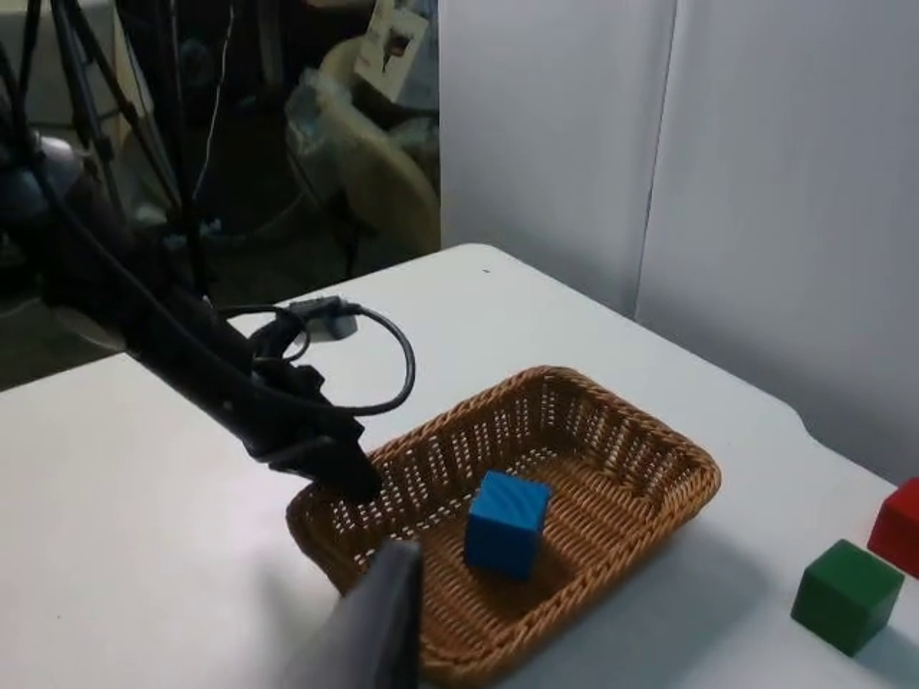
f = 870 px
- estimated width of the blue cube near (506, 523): 0.05 m
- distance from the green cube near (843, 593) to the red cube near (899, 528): 0.11 m
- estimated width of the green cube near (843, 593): 0.07 m
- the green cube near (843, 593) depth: 0.60 m
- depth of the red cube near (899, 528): 0.67 m
